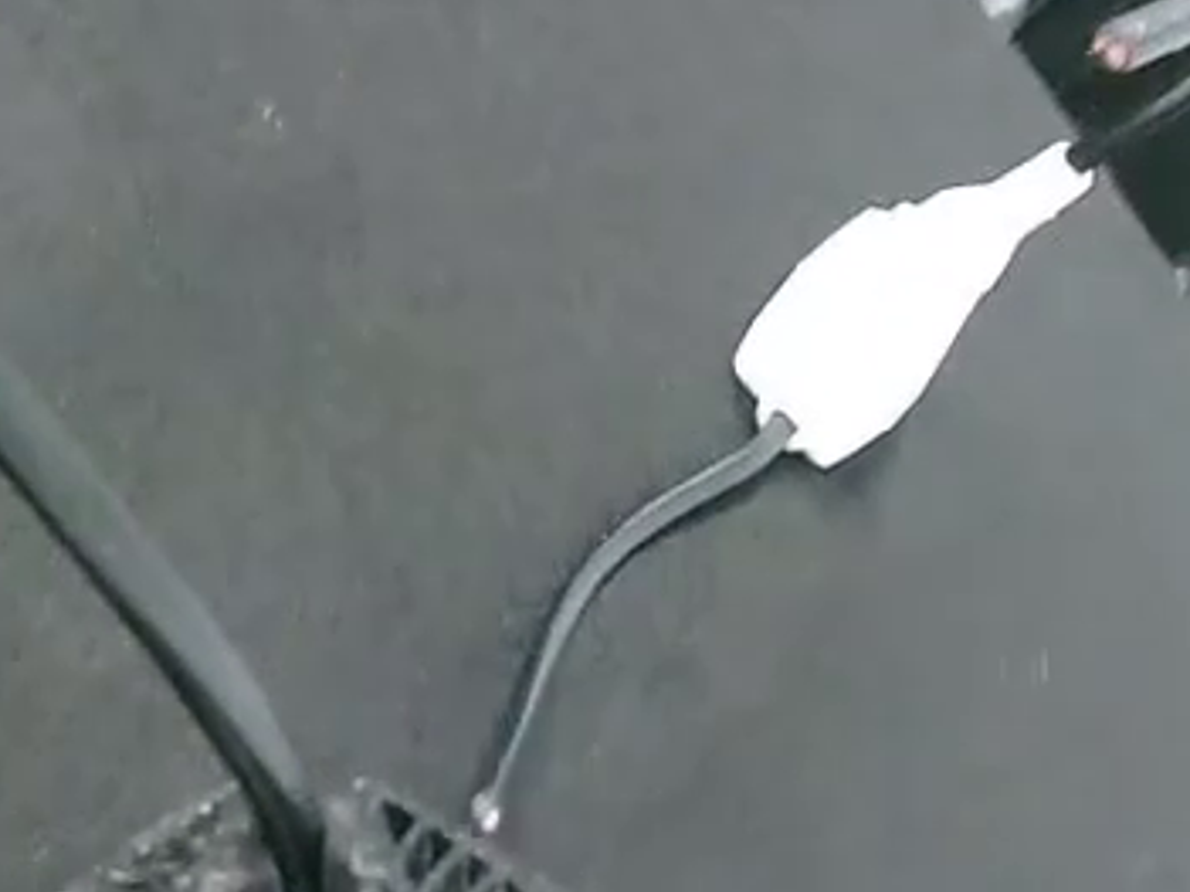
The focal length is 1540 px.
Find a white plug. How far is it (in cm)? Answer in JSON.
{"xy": [845, 344], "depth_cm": 27.8}
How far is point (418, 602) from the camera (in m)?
0.220
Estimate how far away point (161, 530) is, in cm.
20.1
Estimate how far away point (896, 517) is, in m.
0.293
